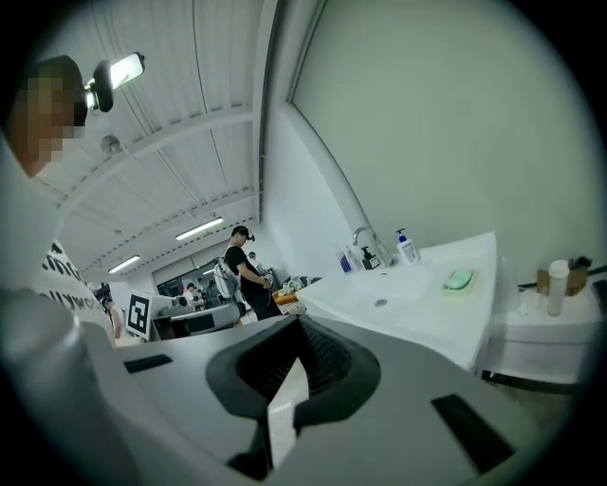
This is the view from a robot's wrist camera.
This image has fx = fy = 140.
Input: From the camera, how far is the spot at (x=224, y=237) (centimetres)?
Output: 389.0 cm
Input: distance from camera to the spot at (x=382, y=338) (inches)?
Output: 2.8 in
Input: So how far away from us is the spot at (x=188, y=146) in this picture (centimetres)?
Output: 131.7 cm
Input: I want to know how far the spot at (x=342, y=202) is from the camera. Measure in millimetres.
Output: 991 mm
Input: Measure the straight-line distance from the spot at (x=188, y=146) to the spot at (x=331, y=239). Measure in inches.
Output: 81.0 in
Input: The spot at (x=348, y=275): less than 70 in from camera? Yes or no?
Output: Yes
